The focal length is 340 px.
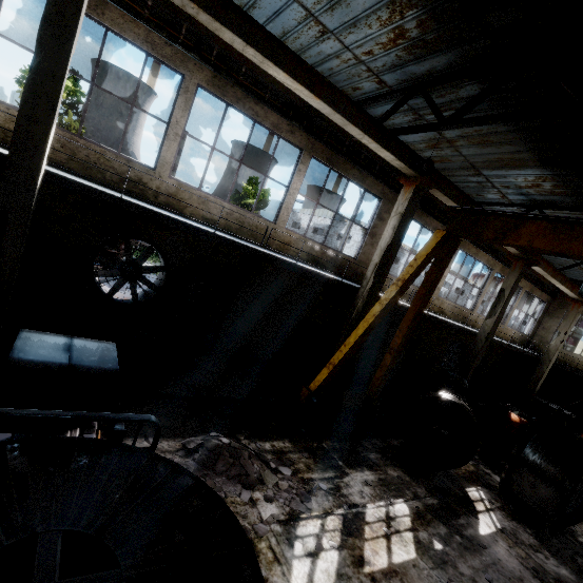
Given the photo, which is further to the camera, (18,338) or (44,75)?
(44,75)

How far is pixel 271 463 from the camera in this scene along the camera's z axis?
23.0 ft

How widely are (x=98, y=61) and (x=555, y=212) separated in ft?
53.0

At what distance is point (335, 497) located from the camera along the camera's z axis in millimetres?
6761

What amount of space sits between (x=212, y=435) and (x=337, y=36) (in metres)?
9.77

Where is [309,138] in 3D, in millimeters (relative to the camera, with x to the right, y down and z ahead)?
(599, -5058, 11541)

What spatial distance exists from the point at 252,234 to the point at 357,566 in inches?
364

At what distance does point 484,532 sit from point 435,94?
1098cm

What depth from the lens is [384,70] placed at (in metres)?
9.14

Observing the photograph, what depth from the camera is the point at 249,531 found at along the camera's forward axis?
203 inches

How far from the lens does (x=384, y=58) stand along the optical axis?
871 centimetres

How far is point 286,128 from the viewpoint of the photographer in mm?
11055

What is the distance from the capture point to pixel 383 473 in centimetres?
833

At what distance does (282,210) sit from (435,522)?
9.78m

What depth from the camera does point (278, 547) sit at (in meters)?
5.07

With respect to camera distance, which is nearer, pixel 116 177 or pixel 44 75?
pixel 44 75

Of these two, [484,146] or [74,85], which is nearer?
[484,146]

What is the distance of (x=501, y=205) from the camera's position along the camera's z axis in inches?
576

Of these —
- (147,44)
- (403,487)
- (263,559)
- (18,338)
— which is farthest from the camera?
(147,44)

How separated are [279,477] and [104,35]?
1083 centimetres

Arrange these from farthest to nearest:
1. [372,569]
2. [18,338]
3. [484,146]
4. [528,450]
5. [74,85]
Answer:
[74,85]
[484,146]
[528,450]
[372,569]
[18,338]

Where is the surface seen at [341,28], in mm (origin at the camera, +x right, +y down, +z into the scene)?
(1169, -6157, 8298)

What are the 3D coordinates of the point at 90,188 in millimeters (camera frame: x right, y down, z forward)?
(-4021, -2041, 6866)
